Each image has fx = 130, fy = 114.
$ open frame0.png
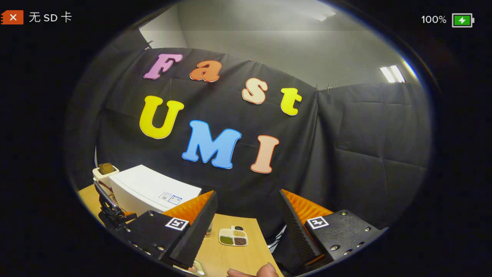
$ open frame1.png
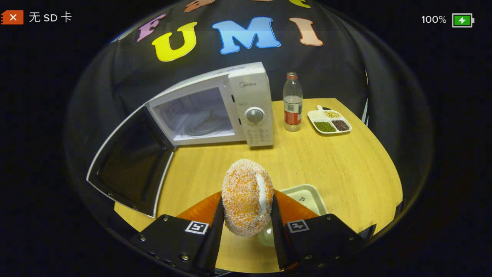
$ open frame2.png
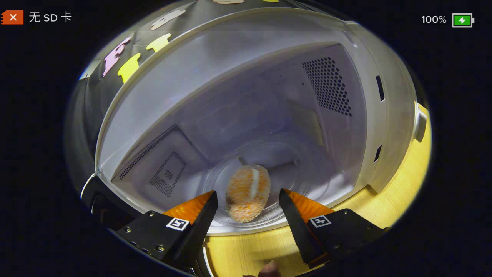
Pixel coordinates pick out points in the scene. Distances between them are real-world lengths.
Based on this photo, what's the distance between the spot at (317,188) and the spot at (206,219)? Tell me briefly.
roughly 13.9 centimetres
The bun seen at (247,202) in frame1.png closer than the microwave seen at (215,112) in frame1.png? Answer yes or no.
yes
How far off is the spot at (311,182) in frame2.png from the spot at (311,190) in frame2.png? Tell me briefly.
Roughly 1.6 centimetres in a straight line.
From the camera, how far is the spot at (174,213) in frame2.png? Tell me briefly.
Approximately 8.0 centimetres.
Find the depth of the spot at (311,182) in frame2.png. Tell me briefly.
I'd say 14.7 centimetres.
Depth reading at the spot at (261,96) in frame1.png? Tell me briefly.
Maybe 24.3 centimetres.
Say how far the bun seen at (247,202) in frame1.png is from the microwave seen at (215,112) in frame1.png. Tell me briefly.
Looks like 47.9 centimetres.
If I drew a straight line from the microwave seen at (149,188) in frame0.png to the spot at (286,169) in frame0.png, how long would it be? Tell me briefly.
It's about 81.4 centimetres.
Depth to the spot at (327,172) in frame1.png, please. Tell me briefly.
The spot at (327,172) in frame1.png sits about 25.3 centimetres away.
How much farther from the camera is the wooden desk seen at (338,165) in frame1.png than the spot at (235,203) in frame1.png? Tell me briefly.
by 15.2 centimetres
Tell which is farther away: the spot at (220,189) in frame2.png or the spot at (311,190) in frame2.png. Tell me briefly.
Farther: the spot at (220,189) in frame2.png
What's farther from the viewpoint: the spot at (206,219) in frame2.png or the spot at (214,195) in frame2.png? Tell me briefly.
the spot at (214,195) in frame2.png
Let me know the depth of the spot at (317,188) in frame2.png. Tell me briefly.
The depth is 13.2 centimetres.
